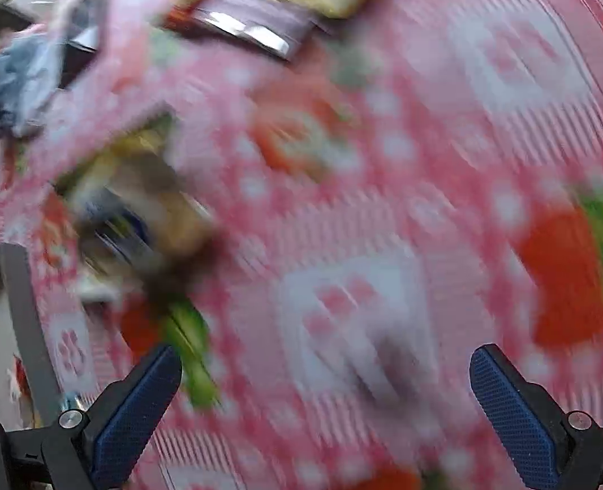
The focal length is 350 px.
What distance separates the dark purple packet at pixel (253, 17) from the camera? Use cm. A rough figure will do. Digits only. 18
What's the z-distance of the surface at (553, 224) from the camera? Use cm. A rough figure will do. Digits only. 13
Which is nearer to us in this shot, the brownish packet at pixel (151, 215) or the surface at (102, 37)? brownish packet at pixel (151, 215)
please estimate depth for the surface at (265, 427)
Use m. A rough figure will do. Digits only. 0.18
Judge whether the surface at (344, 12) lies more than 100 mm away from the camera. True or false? true
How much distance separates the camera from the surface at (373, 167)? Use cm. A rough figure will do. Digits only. 16
